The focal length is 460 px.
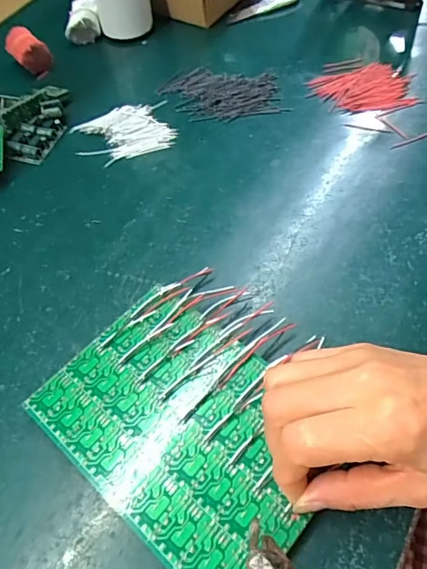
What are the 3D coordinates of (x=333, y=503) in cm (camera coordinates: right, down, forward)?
(5.9, 10.7, 22.6)

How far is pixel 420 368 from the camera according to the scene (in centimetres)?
22.4

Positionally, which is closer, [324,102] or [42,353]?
[42,353]

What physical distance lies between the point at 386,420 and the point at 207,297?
0.515 ft

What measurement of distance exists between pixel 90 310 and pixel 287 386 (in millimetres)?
167

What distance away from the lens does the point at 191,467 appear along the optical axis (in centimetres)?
25.5

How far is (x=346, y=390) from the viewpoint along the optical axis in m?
0.21

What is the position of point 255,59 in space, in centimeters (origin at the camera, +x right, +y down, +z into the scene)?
(4.7, -25.0, 50.8)

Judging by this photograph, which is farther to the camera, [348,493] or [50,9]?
[50,9]

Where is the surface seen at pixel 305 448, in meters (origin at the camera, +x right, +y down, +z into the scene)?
(0.041, 0.073, 0.206)

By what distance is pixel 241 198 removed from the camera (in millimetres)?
394

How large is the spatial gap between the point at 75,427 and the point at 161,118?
0.31 metres

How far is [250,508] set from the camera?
24.2cm

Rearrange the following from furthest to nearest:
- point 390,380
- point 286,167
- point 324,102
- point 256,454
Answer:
point 324,102, point 286,167, point 256,454, point 390,380

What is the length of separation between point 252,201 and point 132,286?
0.13 metres

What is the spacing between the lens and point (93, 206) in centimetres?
39.5

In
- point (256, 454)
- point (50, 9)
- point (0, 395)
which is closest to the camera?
point (256, 454)

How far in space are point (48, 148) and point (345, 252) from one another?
294 mm

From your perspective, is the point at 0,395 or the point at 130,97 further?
the point at 130,97

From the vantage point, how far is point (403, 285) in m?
0.33

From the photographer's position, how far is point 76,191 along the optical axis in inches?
16.00

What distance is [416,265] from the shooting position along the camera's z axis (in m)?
0.34

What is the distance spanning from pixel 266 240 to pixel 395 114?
19.9cm
